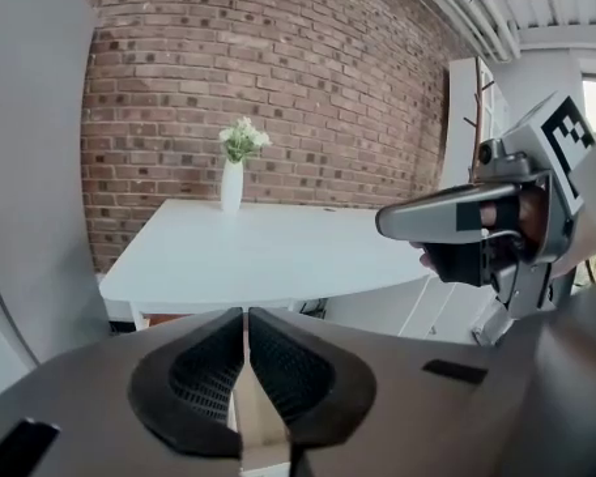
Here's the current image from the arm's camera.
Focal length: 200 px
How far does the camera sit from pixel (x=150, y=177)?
The depth is 24.5 in.
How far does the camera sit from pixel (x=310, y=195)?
The depth is 38.8 in.
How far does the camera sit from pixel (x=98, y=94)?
The depth is 15.0 in.
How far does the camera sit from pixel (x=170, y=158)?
The depth is 24.8 in.
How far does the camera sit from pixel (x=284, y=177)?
The depth is 34.8 in.
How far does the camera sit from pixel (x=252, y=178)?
The depth is 32.3 in.
